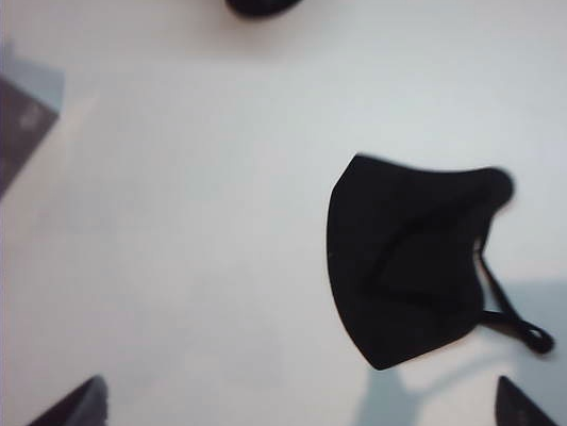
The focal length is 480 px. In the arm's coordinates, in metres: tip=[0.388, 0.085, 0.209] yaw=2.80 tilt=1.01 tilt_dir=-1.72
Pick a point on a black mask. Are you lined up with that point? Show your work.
Black mask: at (407, 229)
Going straight down, the gripper lands at: (428, 411)
Offset right in the image ≈ -0.005 m
Offset up in the image ≈ 0.096 m
Image right, in the arm's axes = (cos(yaw), sin(yaw)) = (cos(2.80), sin(2.80)) = (-0.942, 0.335)
Image up, in the arm's axes = (-sin(yaw), cos(yaw)) = (-0.335, -0.942)
Move = offset right × image right + offset up × image up = -0.005 × (-0.942, 0.335) + 0.096 × (-0.335, -0.942) = (-0.027, -0.092) m
Target = tip + move = (0.388, 0.085) + (-0.027, -0.092) = (0.361, -0.007) m
Length of the move = √((-0.027)² + (-0.092)²) = 0.096 m
Lined up (within 0.02 m)? 0.096 ≥ 0.02, so no
